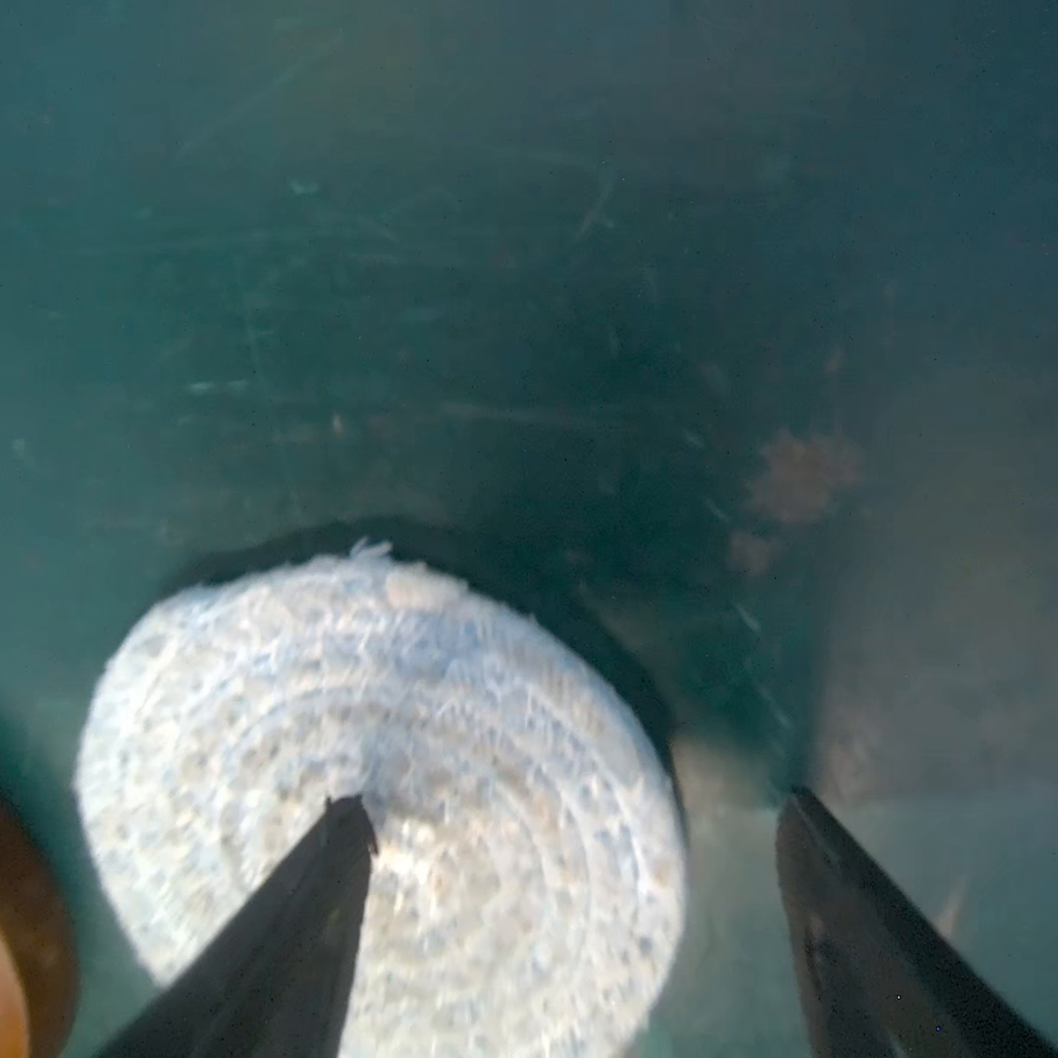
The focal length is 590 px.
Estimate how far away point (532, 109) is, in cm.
8.1
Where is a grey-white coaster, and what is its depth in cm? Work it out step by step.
Location: (443, 733)
Edges: (78, 786), (676, 786)
Apparent span = 676 - 78 = 598 px
Physical span ~ 10.4 cm
Depth = focal length * physical span / apparent span = 590 * 10.4 / 598 = 10.3 cm
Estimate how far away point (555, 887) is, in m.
0.10
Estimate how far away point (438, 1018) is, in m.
0.11
